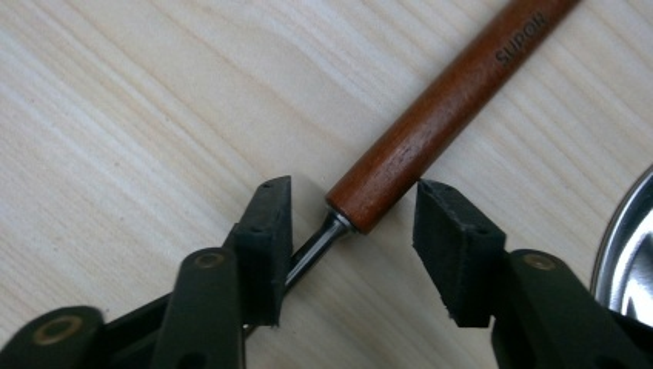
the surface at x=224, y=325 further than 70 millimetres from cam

no

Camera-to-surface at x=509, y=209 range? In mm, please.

119 millimetres

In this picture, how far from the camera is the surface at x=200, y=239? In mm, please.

110 millimetres

